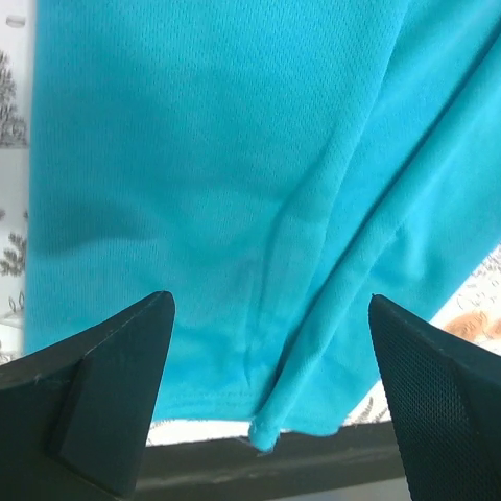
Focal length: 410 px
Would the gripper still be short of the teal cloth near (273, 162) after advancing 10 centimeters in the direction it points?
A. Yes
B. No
B
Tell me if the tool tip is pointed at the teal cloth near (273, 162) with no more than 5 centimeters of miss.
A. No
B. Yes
B
